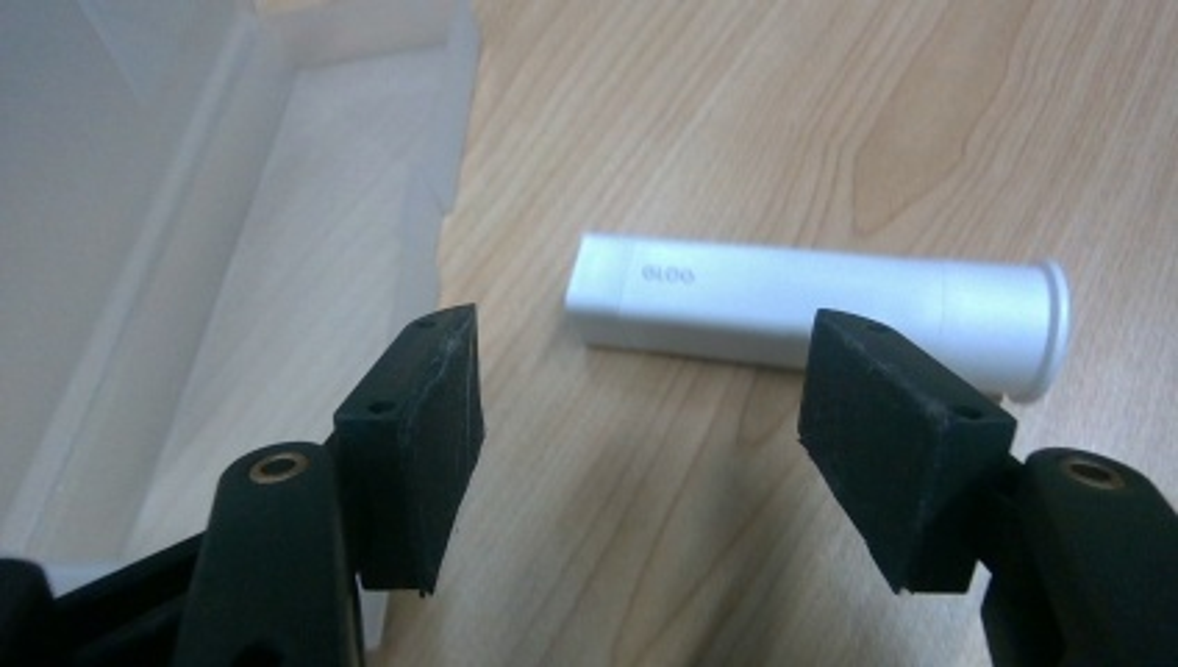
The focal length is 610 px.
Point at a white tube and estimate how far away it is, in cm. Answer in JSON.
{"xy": [682, 298], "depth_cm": 12.0}
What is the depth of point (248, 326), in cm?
16.3
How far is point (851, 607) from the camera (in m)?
0.109
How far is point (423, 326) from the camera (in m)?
0.095
